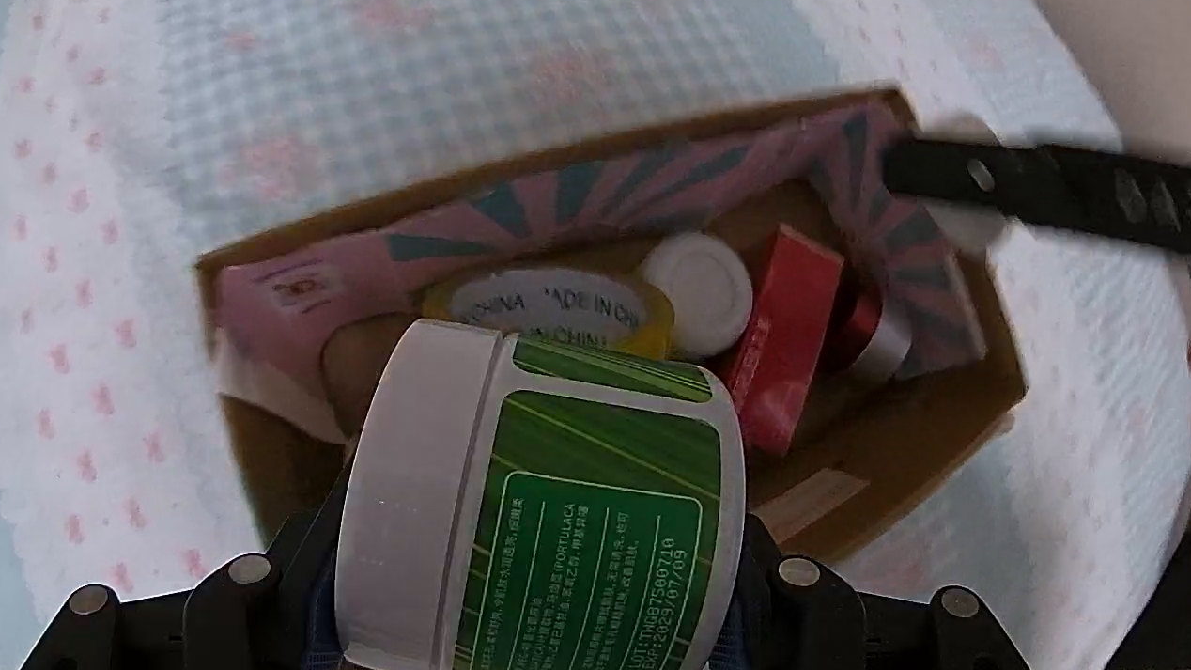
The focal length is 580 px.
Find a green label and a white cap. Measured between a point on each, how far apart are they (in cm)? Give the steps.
Green label: pixel (541, 523), depth ≈ 7.0 cm
White cap: pixel (701, 288), depth ≈ 24.2 cm
Gap in the image plane ≈ 8.4 cm
Depth gap = 24.2 − 7.0 = 17.2 cm
Straight-line distance = √(gap in the image plane² + depth gap²) = √(8.4² + 17.2²) = 19.1 cm
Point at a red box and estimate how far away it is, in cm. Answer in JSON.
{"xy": [785, 340], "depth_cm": 24.4}
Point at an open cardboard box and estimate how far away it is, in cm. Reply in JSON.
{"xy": [940, 462], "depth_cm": 18.4}
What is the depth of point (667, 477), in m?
0.07
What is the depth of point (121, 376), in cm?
24.2
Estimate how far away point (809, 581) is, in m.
0.07
